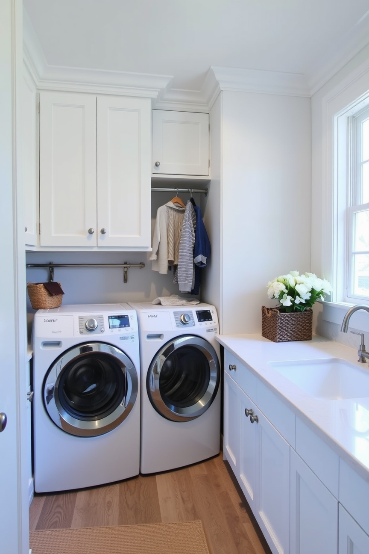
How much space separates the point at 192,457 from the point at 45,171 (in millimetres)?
2018

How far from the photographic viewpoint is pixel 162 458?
2.00 metres

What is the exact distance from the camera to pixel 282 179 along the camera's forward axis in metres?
2.22

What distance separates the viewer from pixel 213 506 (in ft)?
5.74

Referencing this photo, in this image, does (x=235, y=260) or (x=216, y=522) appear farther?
(x=235, y=260)

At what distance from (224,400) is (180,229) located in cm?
121

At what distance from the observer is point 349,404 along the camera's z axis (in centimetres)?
115

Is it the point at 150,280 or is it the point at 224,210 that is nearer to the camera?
the point at 224,210

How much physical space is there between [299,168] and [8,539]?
7.78 ft

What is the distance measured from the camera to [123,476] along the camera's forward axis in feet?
6.37

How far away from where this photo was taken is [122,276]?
260 centimetres

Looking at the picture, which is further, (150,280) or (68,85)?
(150,280)

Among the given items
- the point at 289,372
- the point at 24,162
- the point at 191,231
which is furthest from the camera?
the point at 191,231

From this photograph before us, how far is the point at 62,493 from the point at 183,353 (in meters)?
1.06

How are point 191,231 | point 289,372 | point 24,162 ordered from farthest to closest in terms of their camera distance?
point 191,231 → point 24,162 → point 289,372

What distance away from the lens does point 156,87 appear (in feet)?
7.21

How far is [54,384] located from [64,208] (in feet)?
3.53

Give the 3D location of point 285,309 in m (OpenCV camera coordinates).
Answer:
(0.61, 0.20, 2.02)

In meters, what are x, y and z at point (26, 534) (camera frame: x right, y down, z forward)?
(-0.59, 0.95, 1.18)

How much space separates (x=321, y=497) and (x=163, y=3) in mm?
2060

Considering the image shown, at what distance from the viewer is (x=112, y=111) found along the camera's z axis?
217 centimetres

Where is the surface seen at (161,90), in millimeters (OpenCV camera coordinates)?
(-151, -1216, 2225)

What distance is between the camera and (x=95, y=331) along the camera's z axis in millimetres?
1877
